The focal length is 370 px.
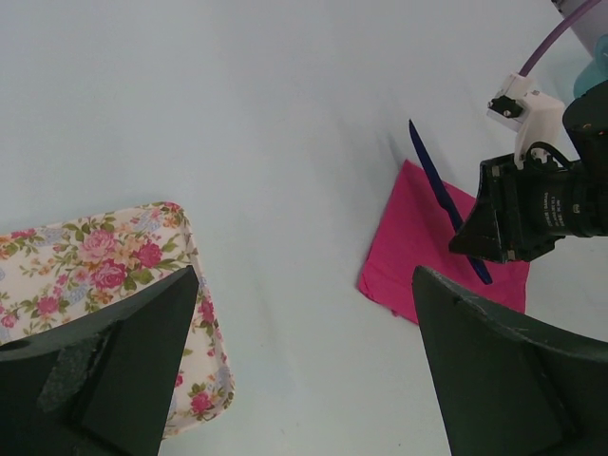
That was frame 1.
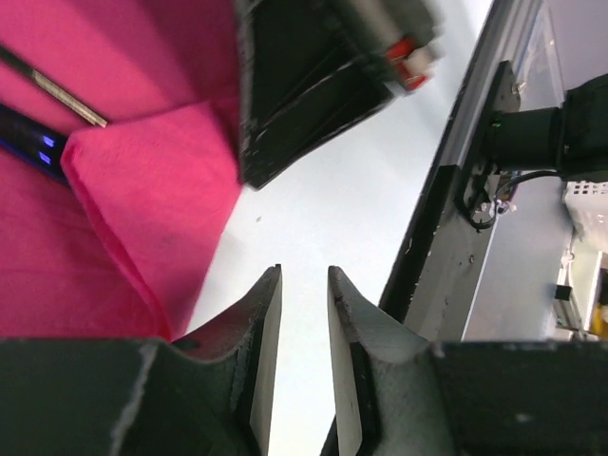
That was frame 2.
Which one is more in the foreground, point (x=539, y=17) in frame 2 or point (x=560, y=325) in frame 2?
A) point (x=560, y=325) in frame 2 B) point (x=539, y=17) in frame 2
B

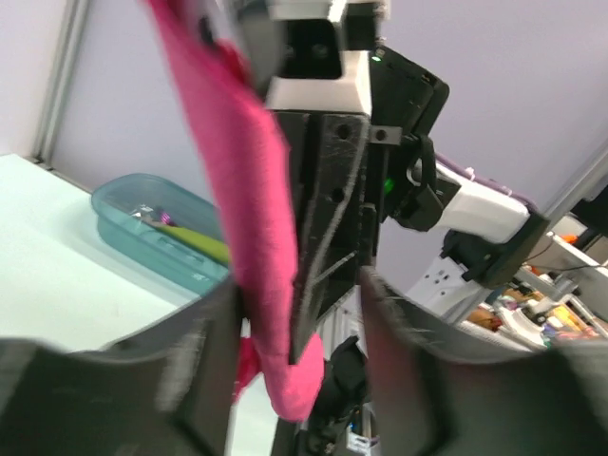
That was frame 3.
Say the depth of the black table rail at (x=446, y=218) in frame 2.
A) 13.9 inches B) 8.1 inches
A

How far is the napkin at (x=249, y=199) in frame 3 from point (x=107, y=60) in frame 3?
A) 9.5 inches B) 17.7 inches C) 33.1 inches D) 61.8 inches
C

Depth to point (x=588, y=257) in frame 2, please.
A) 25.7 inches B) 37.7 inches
B

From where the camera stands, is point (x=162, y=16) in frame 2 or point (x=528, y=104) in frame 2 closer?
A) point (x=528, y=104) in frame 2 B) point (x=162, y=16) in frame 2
B

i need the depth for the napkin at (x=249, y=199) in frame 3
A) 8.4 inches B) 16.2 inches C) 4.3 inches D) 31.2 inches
C

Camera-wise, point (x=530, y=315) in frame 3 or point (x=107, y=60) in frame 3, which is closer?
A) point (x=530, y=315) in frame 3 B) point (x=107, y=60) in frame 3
B

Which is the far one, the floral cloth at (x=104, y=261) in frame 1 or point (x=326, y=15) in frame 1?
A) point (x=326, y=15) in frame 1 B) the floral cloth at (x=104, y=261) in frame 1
A

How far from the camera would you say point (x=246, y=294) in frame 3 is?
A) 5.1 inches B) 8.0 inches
A

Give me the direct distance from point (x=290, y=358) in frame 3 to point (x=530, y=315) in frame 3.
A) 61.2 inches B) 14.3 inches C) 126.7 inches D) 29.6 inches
A

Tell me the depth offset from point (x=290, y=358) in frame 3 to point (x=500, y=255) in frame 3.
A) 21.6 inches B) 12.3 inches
B

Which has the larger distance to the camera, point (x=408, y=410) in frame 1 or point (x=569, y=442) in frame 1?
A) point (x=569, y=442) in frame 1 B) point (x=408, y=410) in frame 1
B

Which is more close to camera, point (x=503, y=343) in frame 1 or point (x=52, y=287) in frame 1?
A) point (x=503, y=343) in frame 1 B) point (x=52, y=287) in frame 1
A

